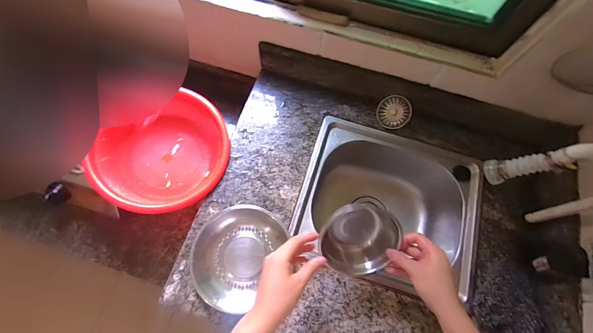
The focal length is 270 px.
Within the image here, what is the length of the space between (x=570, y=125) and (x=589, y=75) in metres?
0.139

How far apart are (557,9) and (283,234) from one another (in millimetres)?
578

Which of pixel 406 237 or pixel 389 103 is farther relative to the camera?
pixel 389 103

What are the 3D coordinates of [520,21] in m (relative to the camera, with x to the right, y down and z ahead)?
(0.388, -0.252, 0.477)

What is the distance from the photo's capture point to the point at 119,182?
61.5 cm

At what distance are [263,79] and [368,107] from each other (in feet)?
0.896

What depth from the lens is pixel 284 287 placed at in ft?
1.201

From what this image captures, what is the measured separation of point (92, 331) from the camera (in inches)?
49.24

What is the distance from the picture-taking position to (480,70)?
535mm

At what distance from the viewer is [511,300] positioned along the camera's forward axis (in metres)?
0.496

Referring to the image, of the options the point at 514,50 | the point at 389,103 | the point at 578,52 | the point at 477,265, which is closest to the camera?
the point at 578,52

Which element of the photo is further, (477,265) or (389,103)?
(389,103)

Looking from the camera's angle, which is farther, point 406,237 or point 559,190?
point 559,190

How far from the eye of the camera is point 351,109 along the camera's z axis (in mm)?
671

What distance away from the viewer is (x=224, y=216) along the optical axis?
1.804 ft

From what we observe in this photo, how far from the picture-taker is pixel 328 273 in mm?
542

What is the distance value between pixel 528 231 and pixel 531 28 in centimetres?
40.6

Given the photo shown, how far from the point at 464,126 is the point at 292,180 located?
0.411 metres

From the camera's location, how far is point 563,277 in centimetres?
48.7

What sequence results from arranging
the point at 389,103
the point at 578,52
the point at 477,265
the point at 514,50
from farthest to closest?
the point at 389,103
the point at 477,265
the point at 514,50
the point at 578,52

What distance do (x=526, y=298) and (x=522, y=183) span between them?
0.806 ft

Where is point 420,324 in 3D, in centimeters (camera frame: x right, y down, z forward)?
(23.2, 29.6, 51.5)

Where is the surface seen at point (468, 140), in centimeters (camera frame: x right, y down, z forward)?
(39.9, -5.9, 63.7)
